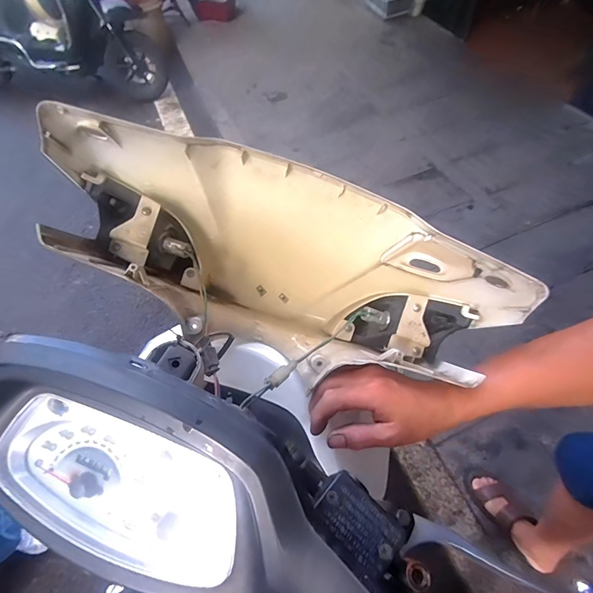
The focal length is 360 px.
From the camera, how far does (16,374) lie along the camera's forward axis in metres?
0.223

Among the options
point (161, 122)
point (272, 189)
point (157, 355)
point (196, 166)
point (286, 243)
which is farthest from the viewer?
point (161, 122)

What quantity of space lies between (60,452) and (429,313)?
36.5cm

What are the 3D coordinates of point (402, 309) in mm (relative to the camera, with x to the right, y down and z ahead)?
(119, 15, 403)

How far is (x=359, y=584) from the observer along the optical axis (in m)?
0.191

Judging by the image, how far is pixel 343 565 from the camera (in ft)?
0.638

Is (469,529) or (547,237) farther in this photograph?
(547,237)

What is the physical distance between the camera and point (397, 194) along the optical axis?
178.3 cm

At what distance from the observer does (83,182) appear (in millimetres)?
344

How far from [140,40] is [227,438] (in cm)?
279.3

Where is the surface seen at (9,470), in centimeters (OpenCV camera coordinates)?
(-19.7, 11.9, 24.6)

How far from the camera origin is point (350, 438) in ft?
1.115

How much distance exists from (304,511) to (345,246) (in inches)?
11.75

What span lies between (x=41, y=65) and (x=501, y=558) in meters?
3.152

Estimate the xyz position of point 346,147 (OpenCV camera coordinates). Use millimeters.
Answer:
(285, -849, 2042)

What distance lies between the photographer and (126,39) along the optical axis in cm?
218.1

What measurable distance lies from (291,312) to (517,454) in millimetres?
963

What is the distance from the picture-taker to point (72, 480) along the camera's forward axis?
0.247 meters

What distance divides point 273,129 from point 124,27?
1.107 m

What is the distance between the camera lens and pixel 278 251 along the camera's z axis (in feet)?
1.527

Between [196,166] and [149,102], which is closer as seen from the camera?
[196,166]

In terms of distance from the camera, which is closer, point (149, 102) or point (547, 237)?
point (547, 237)

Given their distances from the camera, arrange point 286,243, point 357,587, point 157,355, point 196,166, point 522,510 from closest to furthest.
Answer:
point 357,587 < point 157,355 < point 196,166 < point 286,243 < point 522,510
